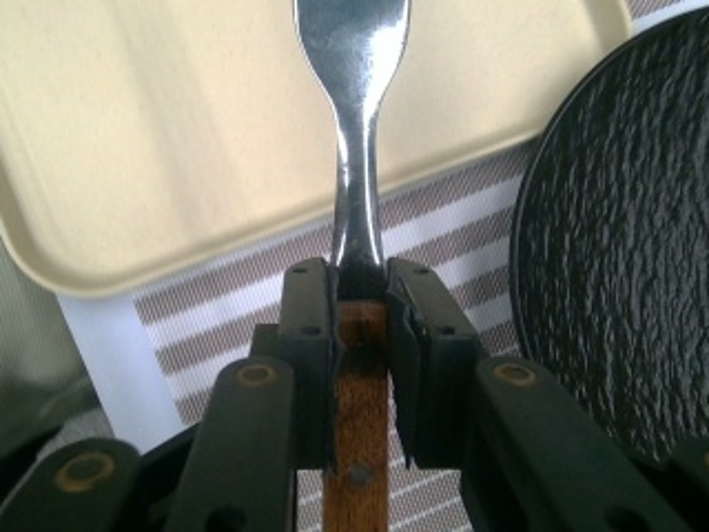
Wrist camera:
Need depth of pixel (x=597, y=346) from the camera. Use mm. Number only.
212
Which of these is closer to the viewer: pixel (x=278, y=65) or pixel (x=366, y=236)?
pixel (x=366, y=236)
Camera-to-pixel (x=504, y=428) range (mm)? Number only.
63
